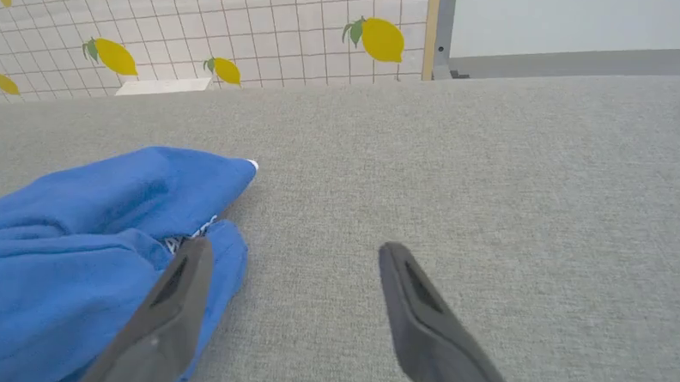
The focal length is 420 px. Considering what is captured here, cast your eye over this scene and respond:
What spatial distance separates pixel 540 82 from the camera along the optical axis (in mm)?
388

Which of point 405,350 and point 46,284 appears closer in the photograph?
point 405,350

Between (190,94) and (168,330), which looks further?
(190,94)

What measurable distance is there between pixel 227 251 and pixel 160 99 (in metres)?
0.262

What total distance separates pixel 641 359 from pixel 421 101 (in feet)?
0.776

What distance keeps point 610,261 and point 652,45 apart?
1.016 meters

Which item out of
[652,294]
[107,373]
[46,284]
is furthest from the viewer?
[652,294]

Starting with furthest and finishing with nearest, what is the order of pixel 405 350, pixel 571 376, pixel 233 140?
pixel 233 140 → pixel 571 376 → pixel 405 350

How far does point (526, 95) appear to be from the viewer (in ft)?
1.201

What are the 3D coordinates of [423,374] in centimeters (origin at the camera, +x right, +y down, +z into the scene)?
(1.5, 3.4, 8.0)

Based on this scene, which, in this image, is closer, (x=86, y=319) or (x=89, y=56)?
(x=86, y=319)

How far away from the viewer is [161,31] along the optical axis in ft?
2.814

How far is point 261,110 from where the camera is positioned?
1.210ft

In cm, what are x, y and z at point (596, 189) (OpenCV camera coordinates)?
(14.8, 0.0, 26.7)

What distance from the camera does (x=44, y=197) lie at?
0.576ft

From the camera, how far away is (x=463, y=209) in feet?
0.838

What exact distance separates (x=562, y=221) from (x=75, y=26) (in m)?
0.989

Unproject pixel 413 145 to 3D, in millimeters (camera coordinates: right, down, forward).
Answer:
(51, -31, 309)

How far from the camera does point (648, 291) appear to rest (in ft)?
0.696

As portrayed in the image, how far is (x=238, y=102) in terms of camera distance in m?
0.387

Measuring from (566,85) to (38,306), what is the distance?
0.402 m

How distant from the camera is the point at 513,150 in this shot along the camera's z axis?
29.9 cm

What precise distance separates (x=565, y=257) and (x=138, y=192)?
0.217 metres
